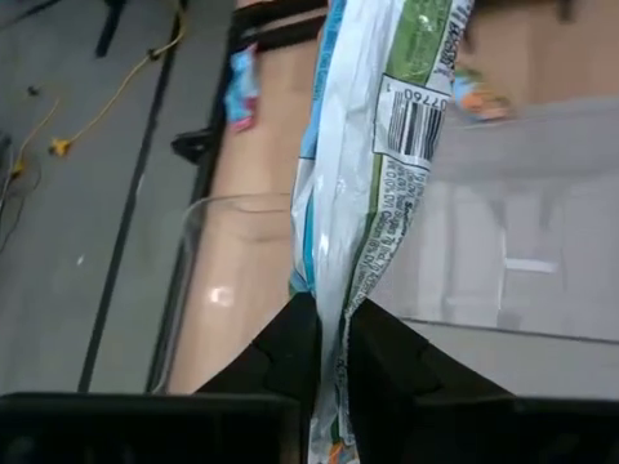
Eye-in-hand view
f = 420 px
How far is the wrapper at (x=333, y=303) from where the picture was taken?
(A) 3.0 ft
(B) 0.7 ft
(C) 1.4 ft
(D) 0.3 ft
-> (D) 0.3 ft
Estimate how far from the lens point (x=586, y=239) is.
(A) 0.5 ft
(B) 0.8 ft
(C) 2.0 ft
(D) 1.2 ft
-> (D) 1.2 ft
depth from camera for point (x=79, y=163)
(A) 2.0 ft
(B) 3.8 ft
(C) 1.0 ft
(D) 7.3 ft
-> (D) 7.3 ft
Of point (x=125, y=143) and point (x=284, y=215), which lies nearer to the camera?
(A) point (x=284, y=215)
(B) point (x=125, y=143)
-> (A) point (x=284, y=215)
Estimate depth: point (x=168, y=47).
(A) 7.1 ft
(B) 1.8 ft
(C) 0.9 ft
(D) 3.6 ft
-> (A) 7.1 ft
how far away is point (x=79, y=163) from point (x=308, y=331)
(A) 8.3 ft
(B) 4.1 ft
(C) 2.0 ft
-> (A) 8.3 ft
